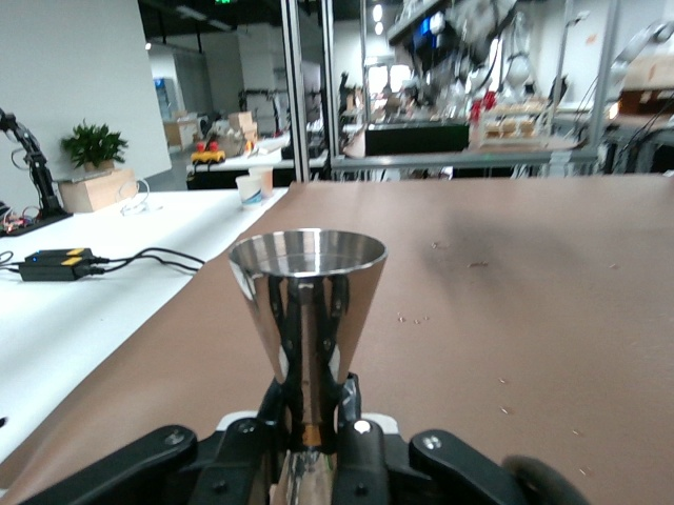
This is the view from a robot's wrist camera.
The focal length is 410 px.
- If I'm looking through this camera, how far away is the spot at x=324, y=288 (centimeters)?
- Maybe 10.6 cm.
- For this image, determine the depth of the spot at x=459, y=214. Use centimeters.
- 95.1 cm.
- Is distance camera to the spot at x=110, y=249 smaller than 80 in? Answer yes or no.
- yes
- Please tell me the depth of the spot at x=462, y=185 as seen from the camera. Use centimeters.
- The depth is 122.6 cm.
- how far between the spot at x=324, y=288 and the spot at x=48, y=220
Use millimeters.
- About 1289 mm.
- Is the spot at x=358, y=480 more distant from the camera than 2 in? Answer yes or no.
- yes
